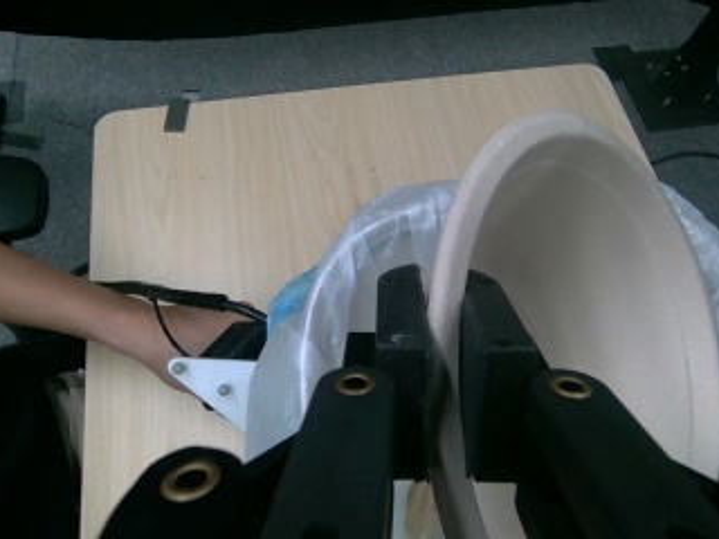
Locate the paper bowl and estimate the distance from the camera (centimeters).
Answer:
[583, 304], 18.6 centimeters

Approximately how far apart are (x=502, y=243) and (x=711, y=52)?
1.668 m

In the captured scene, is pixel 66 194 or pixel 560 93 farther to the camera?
pixel 66 194

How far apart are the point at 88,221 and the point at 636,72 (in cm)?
163.3

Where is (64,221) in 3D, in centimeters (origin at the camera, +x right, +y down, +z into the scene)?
(-72.1, -11.8, 122.5)

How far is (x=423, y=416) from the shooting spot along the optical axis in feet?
0.252

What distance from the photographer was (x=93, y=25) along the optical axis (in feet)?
3.854

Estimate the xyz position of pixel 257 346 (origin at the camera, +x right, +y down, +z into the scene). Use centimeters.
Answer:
(-6.5, 5.0, 31.9)

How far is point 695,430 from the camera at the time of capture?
6.57 inches

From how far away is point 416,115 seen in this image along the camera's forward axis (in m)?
0.553

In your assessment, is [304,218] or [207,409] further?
[304,218]

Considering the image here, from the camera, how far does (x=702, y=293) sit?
174 mm

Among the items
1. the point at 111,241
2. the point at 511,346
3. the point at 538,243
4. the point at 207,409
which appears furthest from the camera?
the point at 111,241

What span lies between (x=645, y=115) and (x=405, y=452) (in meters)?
1.673

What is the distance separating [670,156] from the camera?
1385 millimetres

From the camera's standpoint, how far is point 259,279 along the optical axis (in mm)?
470

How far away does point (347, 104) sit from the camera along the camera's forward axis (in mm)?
557

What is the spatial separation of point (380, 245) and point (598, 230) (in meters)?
0.091
